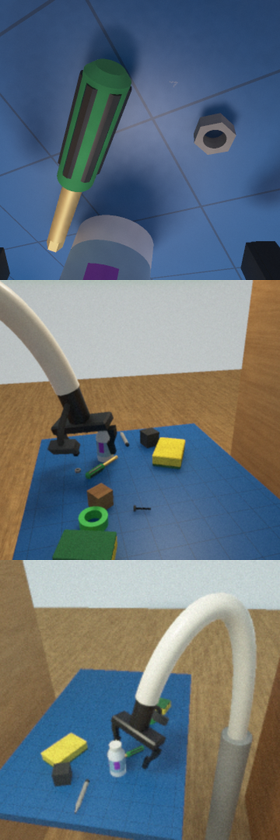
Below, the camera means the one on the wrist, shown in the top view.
Could you tell me how far to the left or right the screwdriver near <88, 137> is from the fingers?
=> left by 0.5 inches
I need to know whether the nut near <214, 142> is less than 1.3 inches from the hand's fingertips.
=> no
Along the direction of approach, how far does the screwdriver near <88, 137> lie ahead of the tips?
=> 0.3 inches
State the up/down offset of the screwdriver near <88, 137> from the gripper's pointing line in the end effector's frame.
=> up by 1.9 inches
